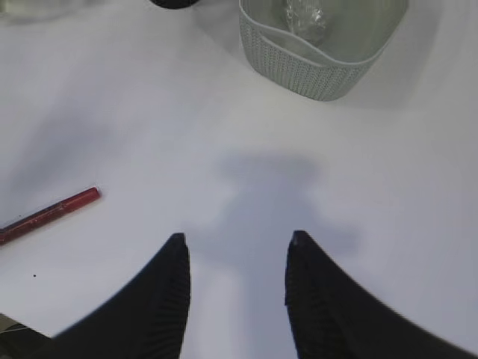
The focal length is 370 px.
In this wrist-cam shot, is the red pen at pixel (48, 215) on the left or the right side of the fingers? left
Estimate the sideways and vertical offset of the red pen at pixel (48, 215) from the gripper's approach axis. 7.0 inches left, 4.6 inches down
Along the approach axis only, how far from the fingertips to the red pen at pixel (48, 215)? 8.3 inches
